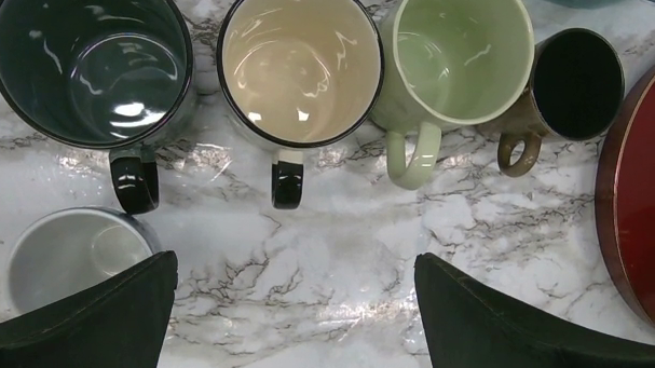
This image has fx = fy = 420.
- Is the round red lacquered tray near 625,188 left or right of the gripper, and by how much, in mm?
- The left/right displacement of the round red lacquered tray near 625,188 relative to the tool tip is 276mm to the right.
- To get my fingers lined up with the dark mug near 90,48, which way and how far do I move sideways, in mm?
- The TCP must translate sideways to align with the dark mug near 90,48, by 134mm to the left.
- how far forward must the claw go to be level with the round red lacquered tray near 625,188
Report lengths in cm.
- Along where the gripper points, the separation between its tips and the round red lacquered tray near 625,188 is 16cm.
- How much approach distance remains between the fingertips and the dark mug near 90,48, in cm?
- Counting only the direction the gripper points, the dark mug near 90,48 is ahead of the jaw tips by 17cm.
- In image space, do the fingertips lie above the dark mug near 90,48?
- No.
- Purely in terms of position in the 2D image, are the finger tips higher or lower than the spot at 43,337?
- In the 2D image, the finger tips appear higher than the spot at 43,337.
